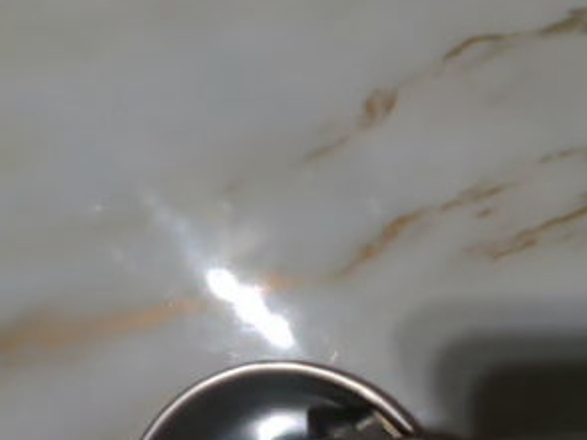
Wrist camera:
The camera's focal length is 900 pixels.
the depth at point column 156, row 415? Use m. Answer in a sentence.
It's 0.224 m away.

How far back from the lens is point column 106, row 247? Use m. Answer in a sentence.
I'd say 0.233 m.

Find the distance between point column 520, row 411 and the camera. Use m. Tell me briefly.
Estimated at 0.223 m.

